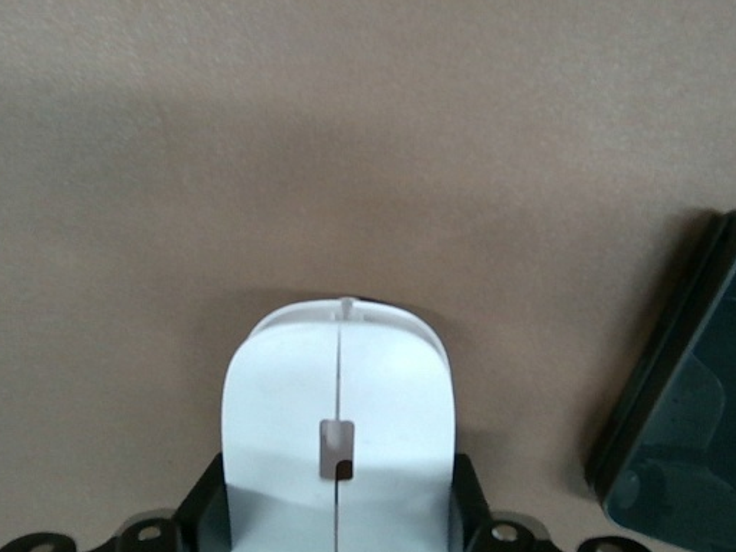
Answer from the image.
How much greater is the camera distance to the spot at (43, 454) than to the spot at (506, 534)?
4.8 centimetres.
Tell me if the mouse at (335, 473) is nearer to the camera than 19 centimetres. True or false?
True.
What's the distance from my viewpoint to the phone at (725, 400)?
13.1 centimetres.
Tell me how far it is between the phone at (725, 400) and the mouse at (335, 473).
9.6 centimetres.
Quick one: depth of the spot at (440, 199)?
13.7 centimetres.
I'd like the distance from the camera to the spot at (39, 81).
13.6 centimetres.
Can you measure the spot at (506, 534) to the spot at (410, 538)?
3.2 centimetres.
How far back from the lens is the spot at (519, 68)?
12.9 centimetres.
